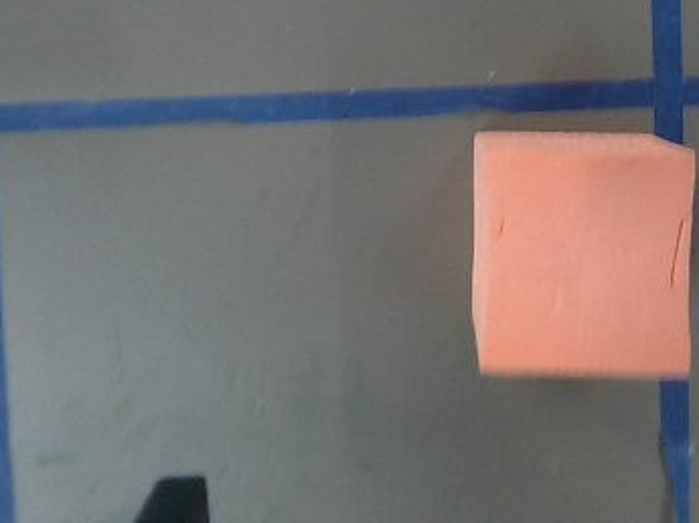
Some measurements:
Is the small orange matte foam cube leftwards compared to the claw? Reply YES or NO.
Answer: NO
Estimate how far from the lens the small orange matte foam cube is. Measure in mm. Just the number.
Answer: 262
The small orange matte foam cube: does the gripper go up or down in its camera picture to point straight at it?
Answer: up
